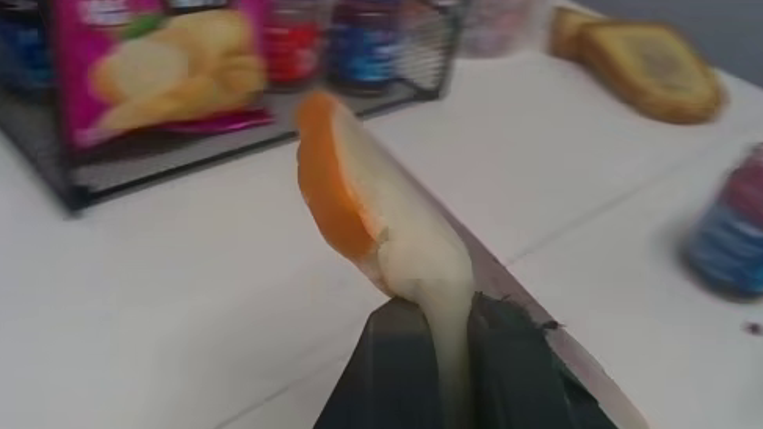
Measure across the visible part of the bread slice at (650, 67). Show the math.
Physical size ≈ 14.3 cm
Opposite edges: (603, 22), (707, 120)
Size in the image = √((707 - 603)² + (120 - 22)²) = 143 px
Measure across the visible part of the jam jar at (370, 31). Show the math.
Physical size ≈ 5.0 cm
Opposite edges: (331, 27), (398, 34)
Size in the image = √((398 - 331)² + (34 - 27)²) = 67 px
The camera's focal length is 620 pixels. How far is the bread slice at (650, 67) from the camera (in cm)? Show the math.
Distance = focal length · physical size / size in the image = 620 · 14.3 / 143 = 62.0 cm
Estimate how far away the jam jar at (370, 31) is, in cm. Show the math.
Distance = focal length · physical size / size in the image = 620 · 5.0 / 67 = 46.3 cm
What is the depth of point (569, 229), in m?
0.390
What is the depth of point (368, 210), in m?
0.097
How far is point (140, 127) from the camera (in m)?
0.342
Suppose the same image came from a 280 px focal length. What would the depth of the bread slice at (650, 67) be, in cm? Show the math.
Distance = focal length · physical size / size in the image = 280 · 14.3 / 143 = 28.0 cm
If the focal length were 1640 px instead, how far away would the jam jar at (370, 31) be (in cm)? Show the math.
Distance = focal length · physical size / size in the image = 1640 · 5.0 / 67 = 122.4 cm
